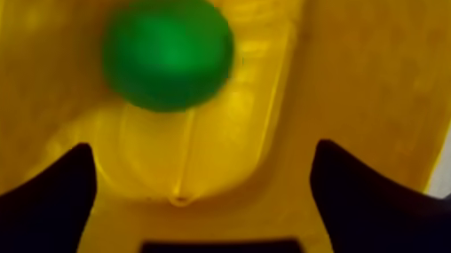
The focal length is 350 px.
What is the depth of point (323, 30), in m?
0.199
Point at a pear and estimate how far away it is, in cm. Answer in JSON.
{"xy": [168, 51], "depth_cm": 15.2}
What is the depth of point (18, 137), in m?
0.137
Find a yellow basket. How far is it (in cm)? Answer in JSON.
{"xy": [381, 55], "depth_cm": 15.8}
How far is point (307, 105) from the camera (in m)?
0.210
